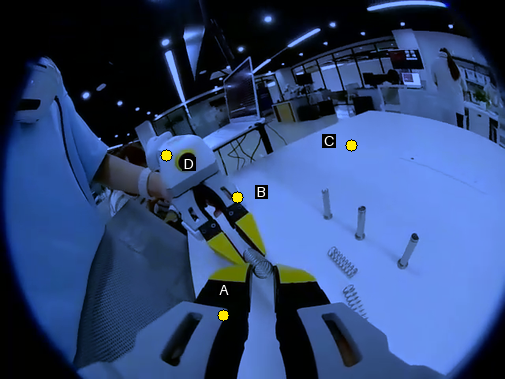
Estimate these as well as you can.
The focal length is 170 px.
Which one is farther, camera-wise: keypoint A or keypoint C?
Keypoint C.

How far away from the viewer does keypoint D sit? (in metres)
0.167 metres.

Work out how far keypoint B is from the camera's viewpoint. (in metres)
0.196 metres.

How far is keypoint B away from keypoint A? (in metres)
0.150 metres.

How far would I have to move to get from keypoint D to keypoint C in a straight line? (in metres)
0.540 metres.

